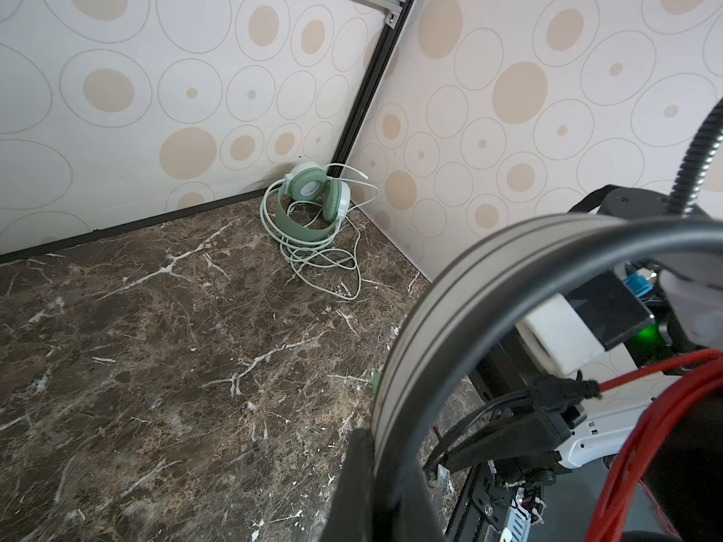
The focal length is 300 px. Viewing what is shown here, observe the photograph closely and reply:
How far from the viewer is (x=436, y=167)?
2.506 ft

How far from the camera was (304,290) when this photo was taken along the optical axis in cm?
63.5

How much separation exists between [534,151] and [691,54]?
0.805ft

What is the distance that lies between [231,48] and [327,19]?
0.658 feet

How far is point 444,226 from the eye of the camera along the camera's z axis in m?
0.81

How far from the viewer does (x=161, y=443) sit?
406 mm

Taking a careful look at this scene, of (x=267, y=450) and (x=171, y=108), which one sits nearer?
(x=267, y=450)

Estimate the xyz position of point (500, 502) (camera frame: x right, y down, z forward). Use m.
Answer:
(0.244, 0.376, 0.514)

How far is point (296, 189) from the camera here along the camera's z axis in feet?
2.42

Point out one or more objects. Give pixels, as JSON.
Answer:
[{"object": "pale cord", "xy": [320, 262]}]

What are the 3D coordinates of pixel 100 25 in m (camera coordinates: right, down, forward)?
(-0.312, -0.277, 0.385)

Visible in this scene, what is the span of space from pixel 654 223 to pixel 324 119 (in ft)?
2.68

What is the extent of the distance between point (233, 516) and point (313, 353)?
23.7cm

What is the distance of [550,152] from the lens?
605 millimetres

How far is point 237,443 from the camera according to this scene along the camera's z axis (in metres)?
0.44

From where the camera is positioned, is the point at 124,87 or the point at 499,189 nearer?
the point at 124,87

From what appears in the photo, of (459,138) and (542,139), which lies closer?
(542,139)

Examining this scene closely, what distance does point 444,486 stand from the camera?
0.51 meters
